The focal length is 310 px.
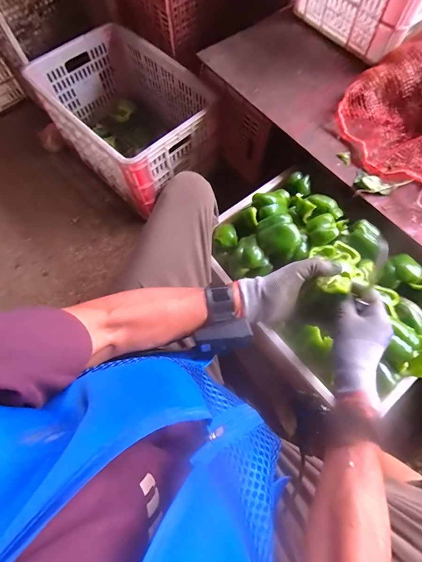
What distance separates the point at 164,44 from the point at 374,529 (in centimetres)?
121.1

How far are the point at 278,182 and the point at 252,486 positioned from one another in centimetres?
63.7

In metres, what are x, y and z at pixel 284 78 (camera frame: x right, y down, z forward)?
(0.194, -0.533, 0.771)

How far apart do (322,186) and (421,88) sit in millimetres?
361

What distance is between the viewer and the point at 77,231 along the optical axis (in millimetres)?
1037

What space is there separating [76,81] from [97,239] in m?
0.520

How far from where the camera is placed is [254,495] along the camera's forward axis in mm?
277

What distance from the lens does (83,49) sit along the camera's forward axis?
3.062 feet

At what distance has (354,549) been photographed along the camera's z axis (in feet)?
0.917

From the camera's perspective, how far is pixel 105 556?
16.2cm

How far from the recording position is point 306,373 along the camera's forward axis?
58.4 centimetres

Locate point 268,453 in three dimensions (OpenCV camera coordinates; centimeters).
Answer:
(5.8, 16.9, 31.0)

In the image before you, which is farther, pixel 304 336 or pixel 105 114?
pixel 105 114

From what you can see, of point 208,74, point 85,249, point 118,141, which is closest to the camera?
point 208,74

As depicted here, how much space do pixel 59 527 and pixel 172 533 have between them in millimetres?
62

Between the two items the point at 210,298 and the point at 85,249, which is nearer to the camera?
the point at 210,298

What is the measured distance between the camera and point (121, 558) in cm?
16.7

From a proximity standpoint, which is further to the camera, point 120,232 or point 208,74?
point 120,232

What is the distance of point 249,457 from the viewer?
0.964 ft

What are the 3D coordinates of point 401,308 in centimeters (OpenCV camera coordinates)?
(37.4, 5.2, 58.7)

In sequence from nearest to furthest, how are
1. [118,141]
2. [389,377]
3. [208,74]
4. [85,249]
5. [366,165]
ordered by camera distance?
[389,377] < [366,165] < [208,74] < [85,249] < [118,141]

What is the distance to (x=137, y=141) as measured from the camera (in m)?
1.150

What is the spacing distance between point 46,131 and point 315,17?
923 mm
